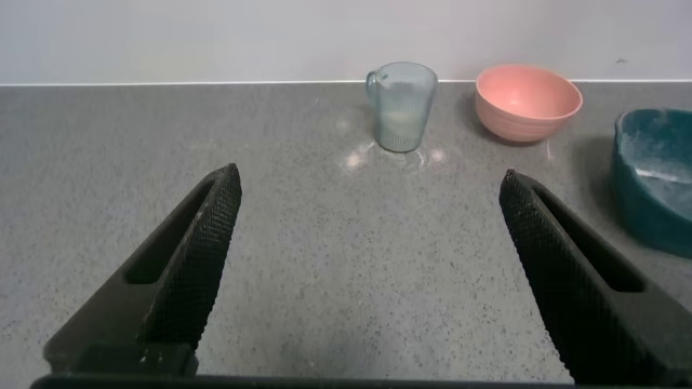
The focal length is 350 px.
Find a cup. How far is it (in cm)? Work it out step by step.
Position in the image: (401, 106)
Opposite edges: (383, 148), (407, 61)
Apparent span = √((407 - 383)² + (148 - 61)²) = 90 px
Actual span ≈ 12.7 cm
Distance = focal length × actual span / apparent span = 350 × 12.7 / 90 = 49.4 cm
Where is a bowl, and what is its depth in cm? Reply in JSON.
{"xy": [528, 102], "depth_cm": 55.6}
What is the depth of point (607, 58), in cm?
62.1
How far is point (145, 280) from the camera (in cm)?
7.6
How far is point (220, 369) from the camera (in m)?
0.328
